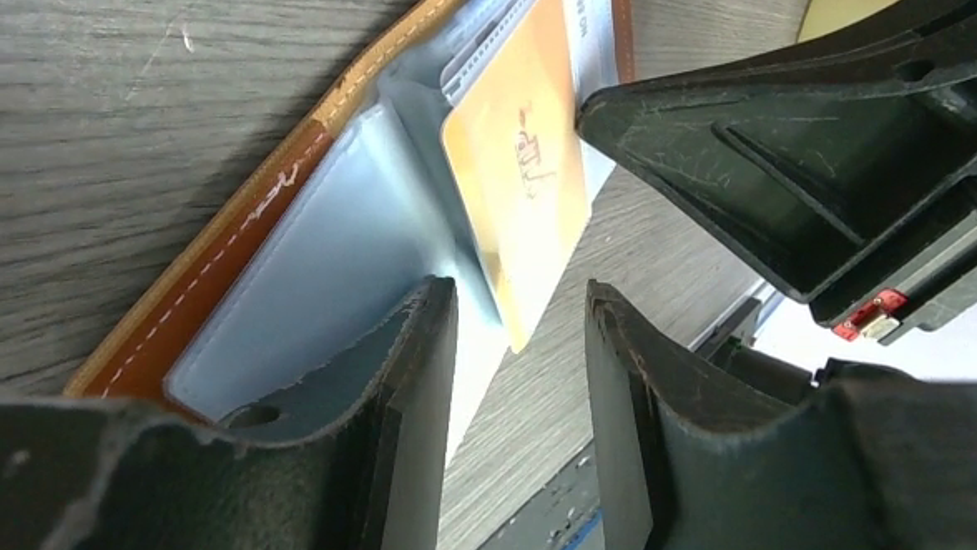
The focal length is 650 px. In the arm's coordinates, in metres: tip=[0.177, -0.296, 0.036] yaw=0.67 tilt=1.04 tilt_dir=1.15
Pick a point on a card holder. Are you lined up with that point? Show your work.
Card holder: at (130, 363)
Spot straight below the gripper: (479, 281)
Error right in the picture ≈ -0.071 m
Error up in the picture ≈ 0.019 m (measured parallel to the ground, though from here the point appears below the landing spot)
Picture right, in the arm's axes = (cos(yaw), sin(yaw)) = (cos(0.67), sin(0.67)) = (0.784, 0.621)
Picture up, in the arm's axes = (-sin(yaw), cos(yaw)) = (-0.621, 0.784)
Move = error right · picture right + error up · picture up = -0.071 · (0.784, 0.621) + 0.019 · (-0.621, 0.784) = (-0.067, -0.029) m
Goal = tip + move = (0.177, -0.296) + (-0.067, -0.029) = (0.110, -0.325) m
Length of the move = √((-0.067)² + (-0.029)²) = 0.073 m
Lined up (within 0.02 m)? 0.073 ≥ 0.02, so no
